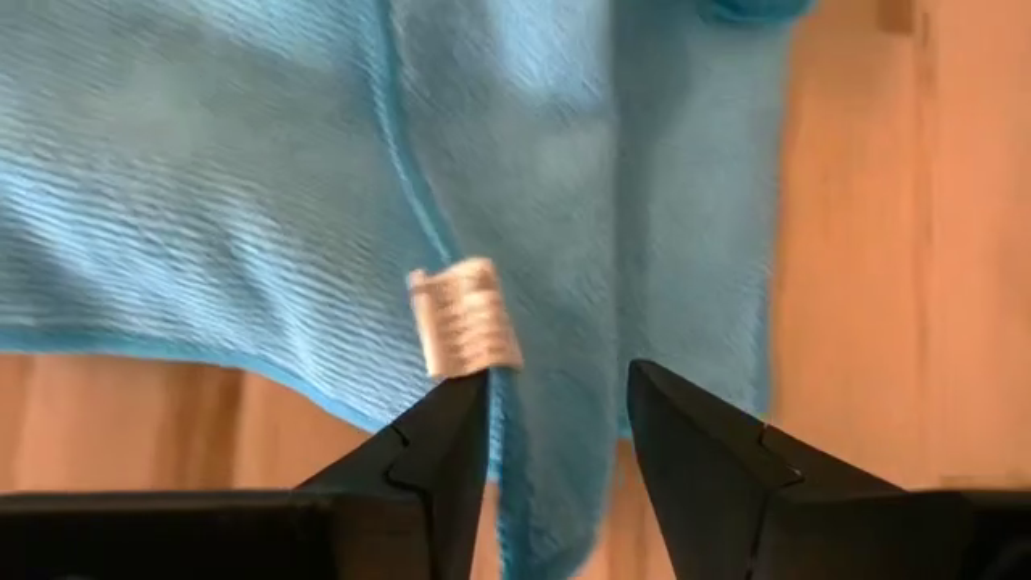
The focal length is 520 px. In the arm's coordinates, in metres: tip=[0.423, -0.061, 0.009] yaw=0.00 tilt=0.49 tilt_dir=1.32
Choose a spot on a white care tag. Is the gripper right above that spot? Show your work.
White care tag: at (467, 335)
Going straight down, the gripper lands at: (557, 383)
Error right in the image ≈ -0.021 m
Error up in the image ≈ 0.011 m
Image right, in the arm's axes = (cos(yaw), sin(yaw)) = (cos(0.00), sin(0.00)) = (1.000, 0.000)
Image up, in the arm's axes = (-sin(yaw), cos(yaw)) = (0.000, 1.000)
Move = error right × image right + error up × image up = -0.021 × (1.000, 0.000) + 0.011 × (0.000, 1.000) = (-0.021, 0.011) m
Target = tip + move = (0.423, -0.061) + (-0.021, 0.011) = (0.402, -0.050) m
Distance to move = √((-0.021)² + 0.011²) = 0.024 m
Lined up (within 0.02 m)? 0.024 ≥ 0.02, so no
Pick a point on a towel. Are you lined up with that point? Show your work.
Towel: at (231, 129)
Going straight down, the gripper lands at: (557, 383)
Error right in the image ≈ -0.075 m
Error up in the image ≈ 0.057 m
Image right, in the arm's axes = (cos(yaw), sin(yaw)) = (cos(0.00), sin(0.00)) = (1.000, 0.000)
Image up, in the arm's axes = (-sin(yaw), cos(yaw)) = (0.000, 1.000)
Move = error right × image right + error up × image up = -0.075 × (1.000, 0.000) + 0.057 × (0.000, 1.000) = (-0.075, 0.057) m
Target = tip + move = (0.423, -0.061) + (-0.075, 0.057) = (0.348, -0.004) m
Distance to move = √((-0.075)² + 0.057²) = 0.094 m
Lined up (within 0.02 m)? 0.094 ≥ 0.02, so no
